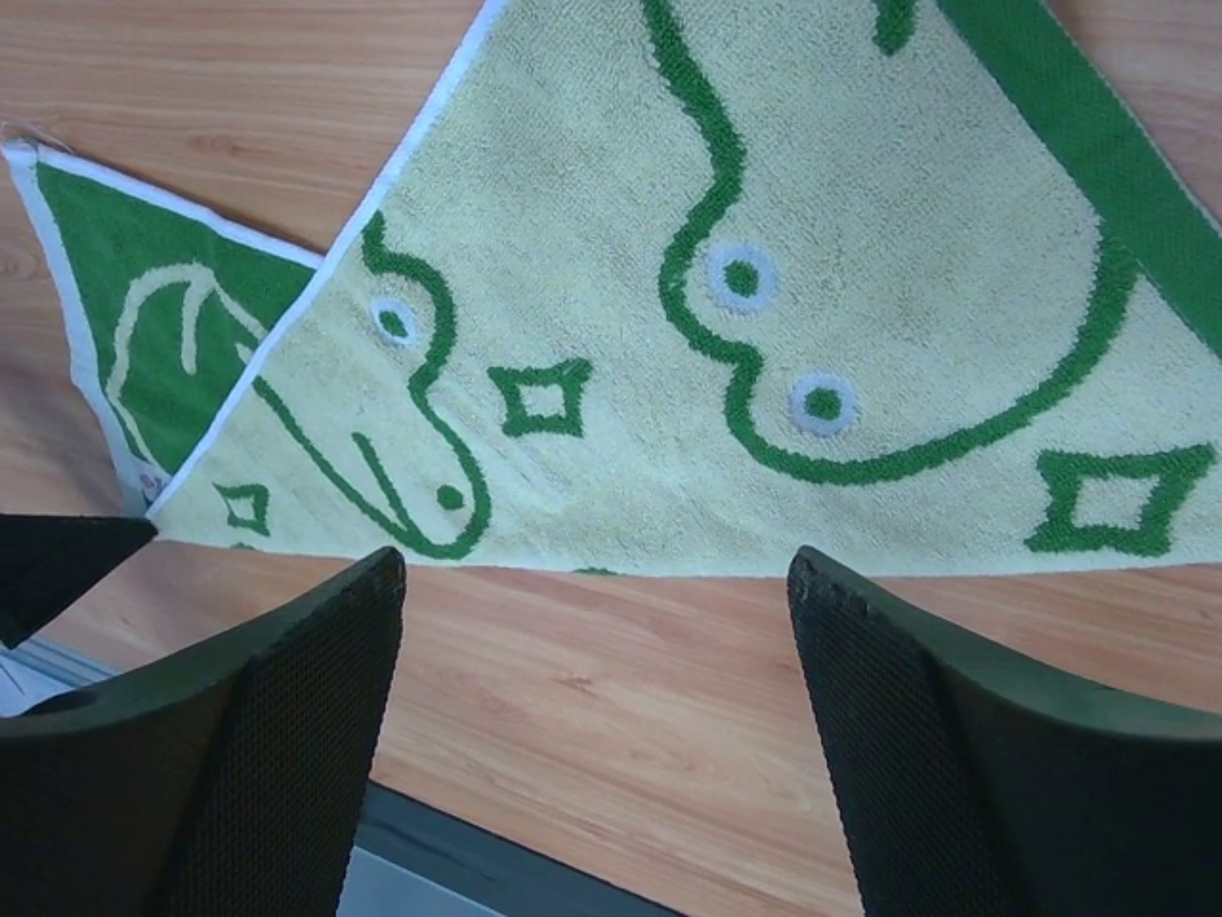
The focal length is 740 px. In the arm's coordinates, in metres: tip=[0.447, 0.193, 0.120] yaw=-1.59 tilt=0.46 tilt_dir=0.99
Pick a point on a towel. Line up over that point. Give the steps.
Towel: pixel (764, 287)
Spot straight below the gripper: (725, 347)
Offset right in the image ≈ 0.010 m
Offset up in the image ≈ 0.020 m
Image right, in the arm's axes = (cos(yaw), sin(yaw)) = (cos(-1.59), sin(-1.59)) = (-0.019, -1.000)
Image up, in the arm's axes = (-sin(yaw), cos(yaw)) = (1.000, -0.019)
Move = offset right · image right + offset up · image up = 0.010 · (-0.019, -1.000) + 0.020 · (1.000, -0.019) = (0.020, -0.010) m
New position = tip + move = (0.447, 0.193) + (0.020, -0.010) = (0.467, 0.183) m
Length of the move = √(0.020² + (-0.010)²) = 0.022 m
Lined up already (within 0.02 m)? 0.022 ≥ 0.02, so no
